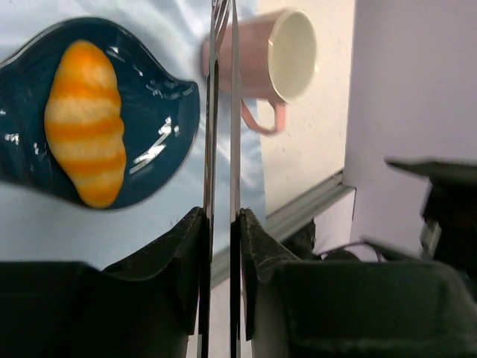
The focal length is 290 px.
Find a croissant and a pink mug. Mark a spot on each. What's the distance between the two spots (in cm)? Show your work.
Croissant: at (83, 122), depth ≈ 21.7 cm
Pink mug: at (291, 70), depth ≈ 29.3 cm
Difference across the image ≈ 18.2 cm
Depth difference = 29.3 - 21.7 = 7.6 cm
Straight-line distance = √(difference across the image² + depth difference²) = √(18.2² + 7.6²) = 19.7 cm
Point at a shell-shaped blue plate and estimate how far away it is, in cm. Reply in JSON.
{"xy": [161, 107], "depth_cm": 28.7}
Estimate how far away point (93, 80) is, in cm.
22.1
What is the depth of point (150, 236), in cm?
33.9
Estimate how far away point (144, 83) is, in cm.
26.9
